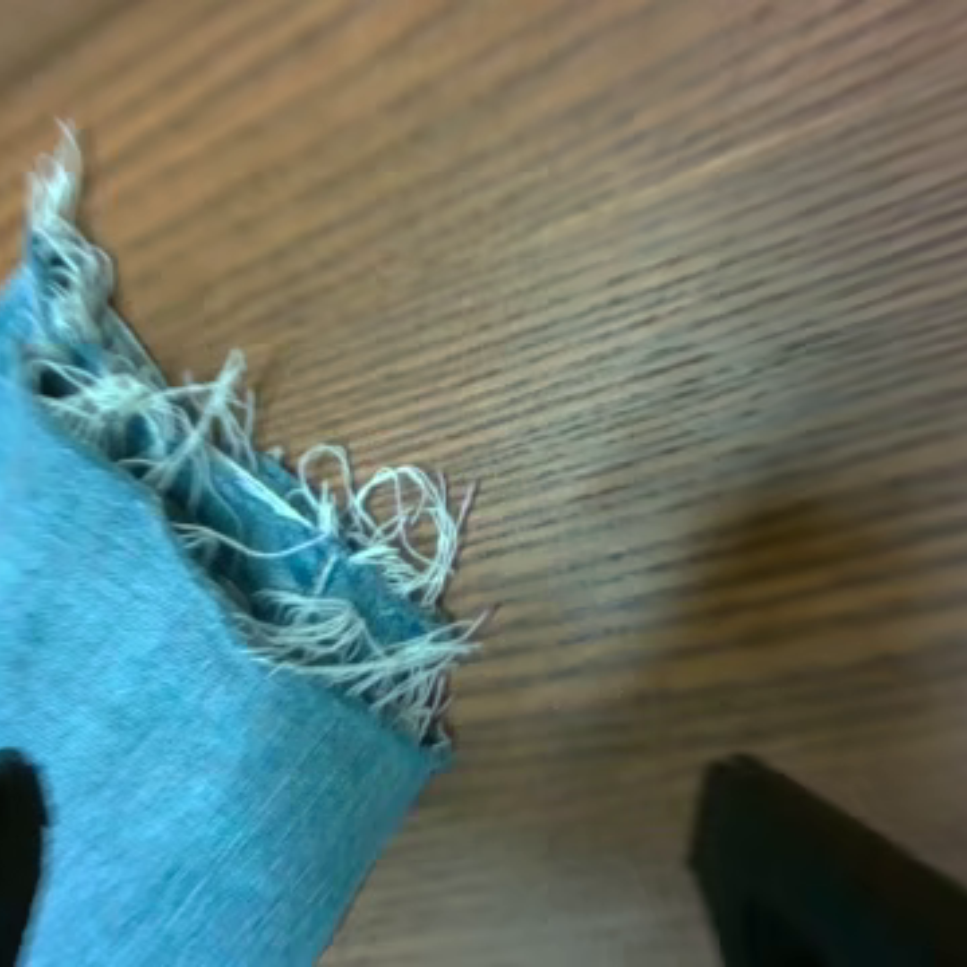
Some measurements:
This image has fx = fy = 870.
Input: Would you say the frayed hem at (299, 576) is left or right of the gripper? Answer in JSON.
Output: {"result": "left"}
Input: how far is the frayed hem at (299, 576) in front of gripper along the direction its pointing
(Unit: cm) Answer in JSON.
Output: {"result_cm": 7.2}
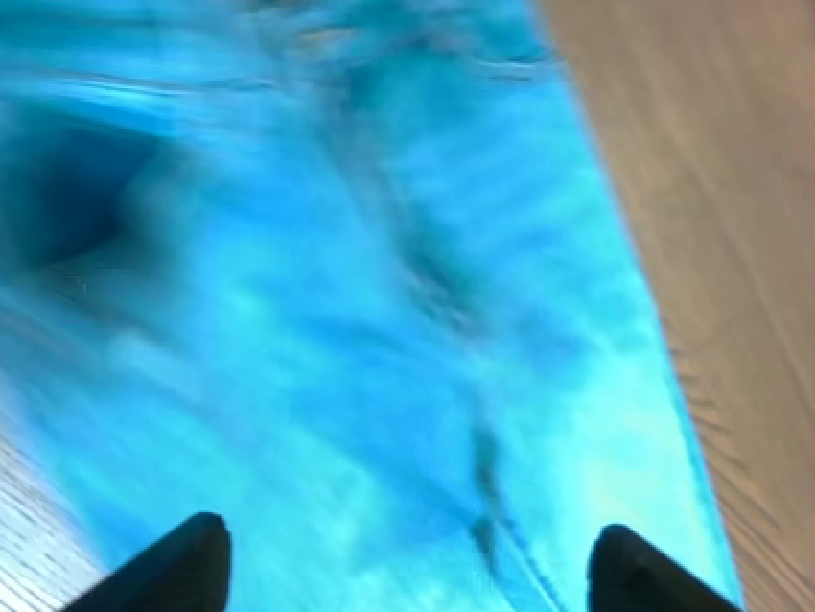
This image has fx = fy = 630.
Input: Would you say the blurred denim at (372, 325) is left or right of the gripper? Answer in JSON.
Output: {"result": "left"}
Input: how far is the blurred denim at (372, 325) in front of gripper along the direction its pointing
(Unit: cm) Answer in JSON.
Output: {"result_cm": 26.8}
